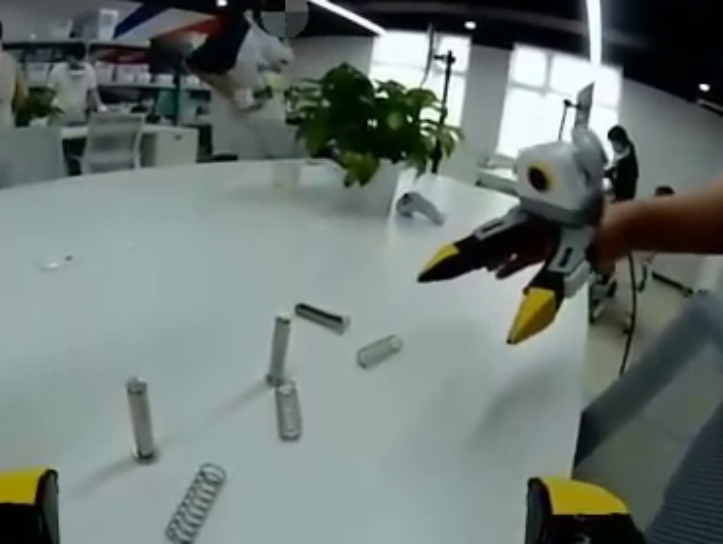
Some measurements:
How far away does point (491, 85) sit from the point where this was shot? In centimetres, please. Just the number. 481.7
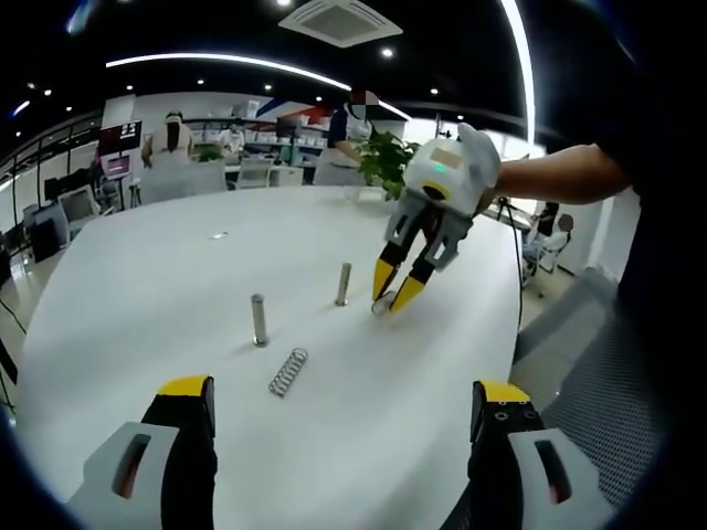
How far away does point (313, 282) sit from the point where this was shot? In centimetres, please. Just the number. 34.9
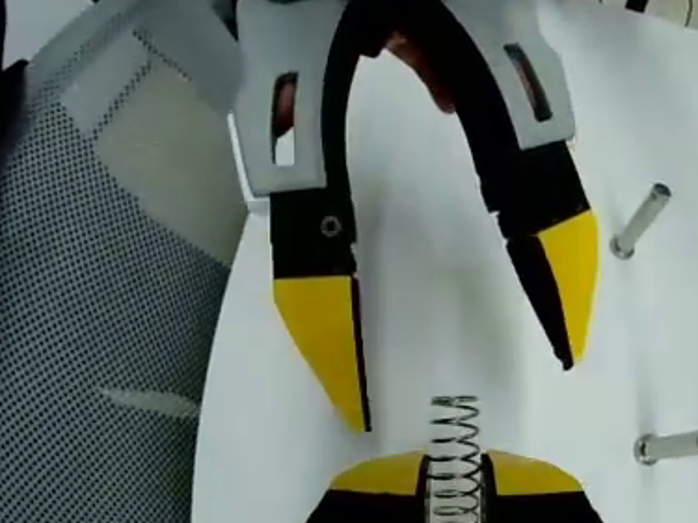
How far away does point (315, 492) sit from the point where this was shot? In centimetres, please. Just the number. 16.7
